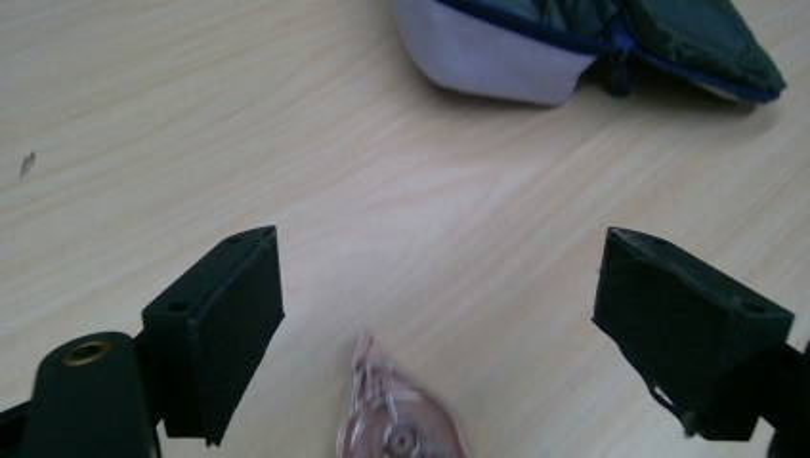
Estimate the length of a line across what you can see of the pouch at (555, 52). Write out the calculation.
Physical size ≈ 18.6 cm
Edges: (409, 52), (765, 52)
Size in pixels = 765 − 409 = 356 px
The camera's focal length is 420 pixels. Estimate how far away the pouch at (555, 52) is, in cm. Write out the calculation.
Depth = focal length × physical size / size in pixels = 420 × 18.6 / 356 = 21.9 cm
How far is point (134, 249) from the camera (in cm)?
18.3
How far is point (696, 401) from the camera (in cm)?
7.1
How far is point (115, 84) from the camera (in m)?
0.242
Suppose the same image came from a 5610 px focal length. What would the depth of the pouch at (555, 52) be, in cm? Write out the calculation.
Depth = focal length × physical size / size in pixels = 5610 × 18.6 / 356 = 293.1 cm
